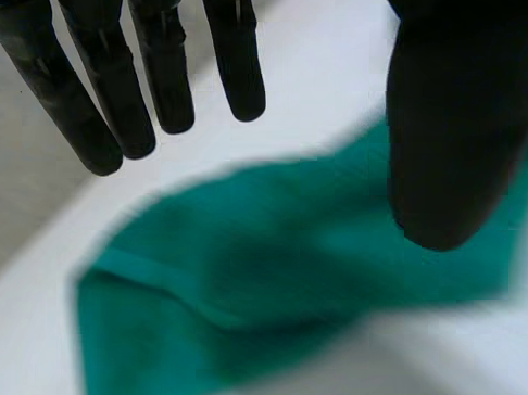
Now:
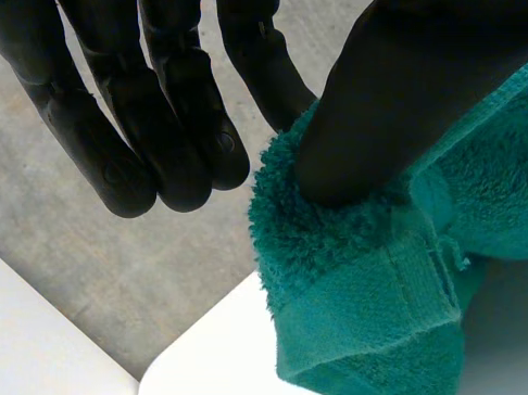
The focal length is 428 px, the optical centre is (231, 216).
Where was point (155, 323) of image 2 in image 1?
out of view
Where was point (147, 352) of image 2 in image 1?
out of view
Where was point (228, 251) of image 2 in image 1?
[21, 199]
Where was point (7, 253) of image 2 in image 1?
out of view
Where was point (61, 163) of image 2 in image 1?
out of view
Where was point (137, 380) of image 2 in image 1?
out of view
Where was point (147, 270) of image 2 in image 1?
out of view
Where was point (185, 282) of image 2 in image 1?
out of view
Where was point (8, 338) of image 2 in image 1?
out of view
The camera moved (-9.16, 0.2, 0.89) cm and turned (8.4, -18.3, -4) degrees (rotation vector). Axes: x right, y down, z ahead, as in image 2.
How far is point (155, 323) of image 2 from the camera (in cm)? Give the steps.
Match in image 1: out of view, so can't triangulate
Depth by eye ≈ 67.3 cm
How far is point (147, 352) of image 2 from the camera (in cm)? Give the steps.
Match in image 1: out of view, so can't triangulate
Depth by eye ≈ 67.9 cm
